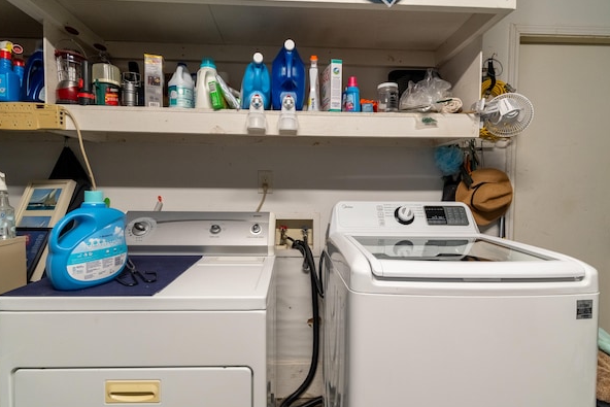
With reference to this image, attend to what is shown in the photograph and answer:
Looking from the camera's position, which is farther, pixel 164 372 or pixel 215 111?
pixel 215 111

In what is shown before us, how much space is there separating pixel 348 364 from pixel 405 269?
296 millimetres

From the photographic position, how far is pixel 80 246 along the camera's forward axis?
2.73 ft

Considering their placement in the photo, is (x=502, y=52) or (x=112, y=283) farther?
(x=502, y=52)

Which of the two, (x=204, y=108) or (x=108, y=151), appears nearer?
(x=204, y=108)

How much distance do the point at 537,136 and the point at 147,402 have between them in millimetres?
2159

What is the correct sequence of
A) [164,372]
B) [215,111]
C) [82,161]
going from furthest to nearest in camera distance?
[82,161] > [215,111] > [164,372]

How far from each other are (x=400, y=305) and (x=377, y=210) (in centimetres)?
68

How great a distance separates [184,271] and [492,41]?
6.18ft

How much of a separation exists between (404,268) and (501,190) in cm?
107

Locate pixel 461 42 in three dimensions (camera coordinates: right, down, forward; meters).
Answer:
(0.67, -0.69, 1.34)

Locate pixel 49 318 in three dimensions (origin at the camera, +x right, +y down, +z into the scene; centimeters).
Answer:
(-64, 29, 77)

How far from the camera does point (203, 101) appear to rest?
124cm

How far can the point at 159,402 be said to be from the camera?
794 mm

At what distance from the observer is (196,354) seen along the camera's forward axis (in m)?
0.80

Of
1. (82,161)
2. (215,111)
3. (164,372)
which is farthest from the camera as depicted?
(82,161)

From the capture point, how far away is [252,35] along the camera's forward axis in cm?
142

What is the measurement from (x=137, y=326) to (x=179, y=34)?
1.28m

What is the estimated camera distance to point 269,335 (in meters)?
0.94

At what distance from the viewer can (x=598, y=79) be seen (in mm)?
1777

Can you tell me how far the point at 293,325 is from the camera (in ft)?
5.30

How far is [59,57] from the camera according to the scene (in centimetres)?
117

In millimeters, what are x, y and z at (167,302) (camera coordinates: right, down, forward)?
(-354, 254, 792)
